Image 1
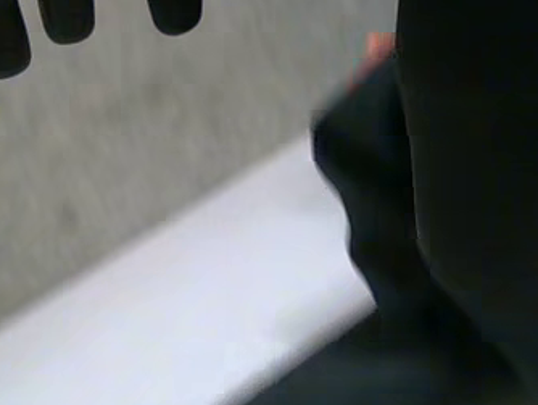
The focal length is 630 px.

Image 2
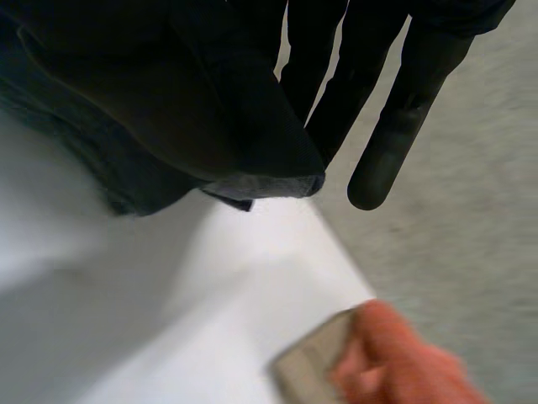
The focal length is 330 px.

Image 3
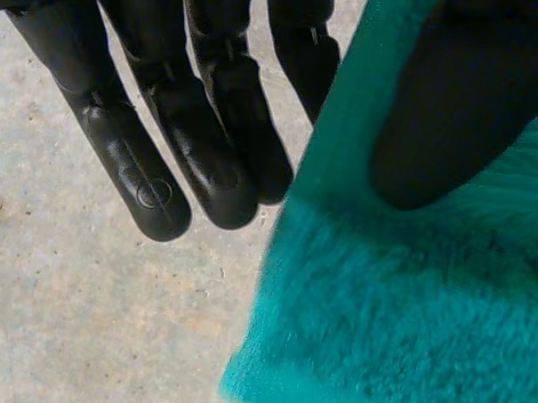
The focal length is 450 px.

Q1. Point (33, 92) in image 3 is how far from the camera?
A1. Estimated at 51.4 centimetres.

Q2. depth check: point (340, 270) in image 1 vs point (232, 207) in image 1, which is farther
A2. Point (232, 207) in image 1 sits farther back.

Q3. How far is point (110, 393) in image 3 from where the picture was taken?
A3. Around 49.3 centimetres.

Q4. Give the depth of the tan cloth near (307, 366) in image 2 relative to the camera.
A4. Somewhere near 28.6 centimetres.

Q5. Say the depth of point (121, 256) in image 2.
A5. That's 25.4 centimetres.

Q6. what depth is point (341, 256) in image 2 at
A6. Depth: 63.6 centimetres.

